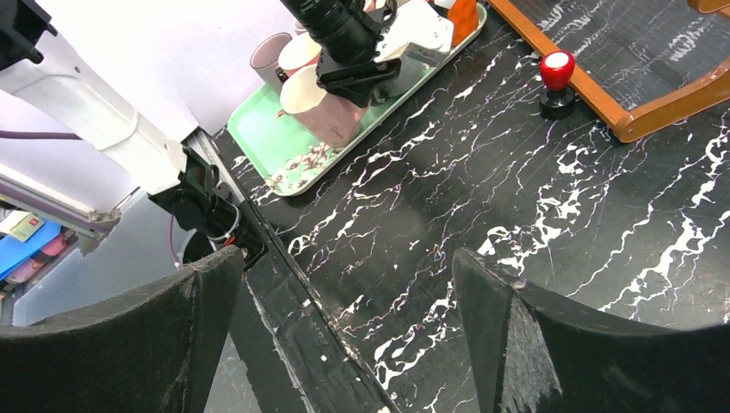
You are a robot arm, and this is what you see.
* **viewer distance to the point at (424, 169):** 50.3 cm
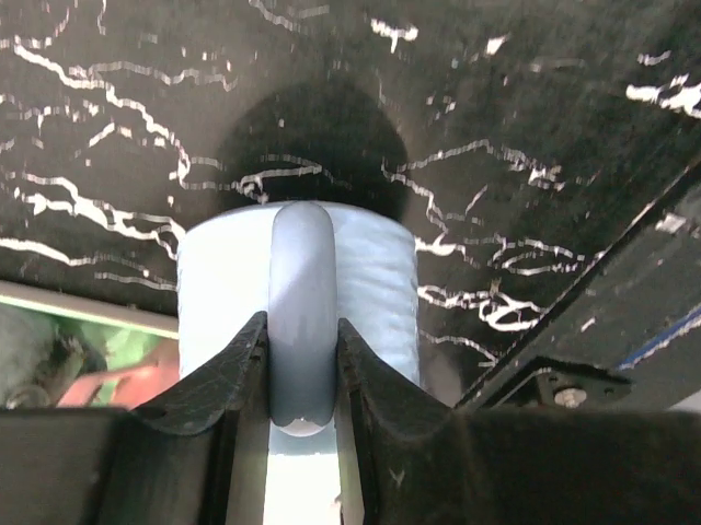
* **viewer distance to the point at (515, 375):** 32.4 cm
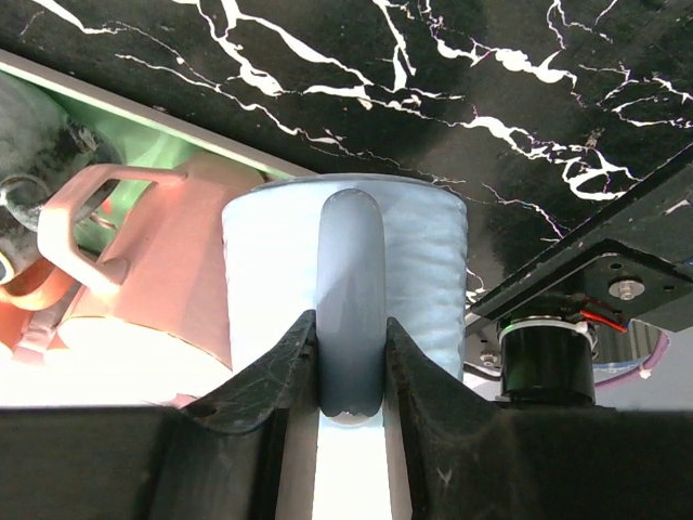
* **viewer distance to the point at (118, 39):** 21.3 cm
